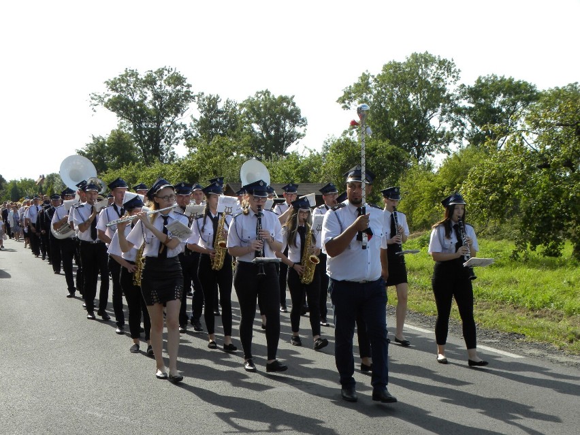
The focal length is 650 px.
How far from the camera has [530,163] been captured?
1552 centimetres

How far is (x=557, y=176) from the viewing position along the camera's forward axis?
15.0m

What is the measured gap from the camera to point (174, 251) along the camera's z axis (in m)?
7.00

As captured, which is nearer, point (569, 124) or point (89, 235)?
point (89, 235)

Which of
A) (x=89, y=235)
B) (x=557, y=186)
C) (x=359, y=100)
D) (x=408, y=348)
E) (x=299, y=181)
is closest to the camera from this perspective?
(x=408, y=348)

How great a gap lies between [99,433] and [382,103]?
69673 mm

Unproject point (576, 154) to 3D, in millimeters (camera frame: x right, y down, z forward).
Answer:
(6710, -1464, 15109)

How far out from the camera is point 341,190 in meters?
43.6

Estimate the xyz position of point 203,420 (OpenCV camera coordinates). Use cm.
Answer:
(-75, 175, 559)

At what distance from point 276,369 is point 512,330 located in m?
4.26

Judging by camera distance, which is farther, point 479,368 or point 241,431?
point 479,368

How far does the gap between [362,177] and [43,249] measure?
1859cm

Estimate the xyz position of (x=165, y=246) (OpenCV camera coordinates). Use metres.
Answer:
(-1.33, 0.31, 6.89)

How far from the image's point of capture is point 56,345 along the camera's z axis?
8609 mm

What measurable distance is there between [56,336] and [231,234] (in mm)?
3499

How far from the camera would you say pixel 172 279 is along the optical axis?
6.87m

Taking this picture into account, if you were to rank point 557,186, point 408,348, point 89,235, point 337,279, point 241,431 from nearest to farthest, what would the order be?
point 241,431 < point 337,279 < point 408,348 < point 89,235 < point 557,186

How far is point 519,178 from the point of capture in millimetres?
15414

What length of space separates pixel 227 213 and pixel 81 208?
3012mm

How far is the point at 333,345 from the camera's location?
29.1 ft

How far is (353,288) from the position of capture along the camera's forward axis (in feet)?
20.4

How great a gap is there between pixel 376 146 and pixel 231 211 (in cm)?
4420

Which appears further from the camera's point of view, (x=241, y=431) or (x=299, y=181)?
(x=299, y=181)
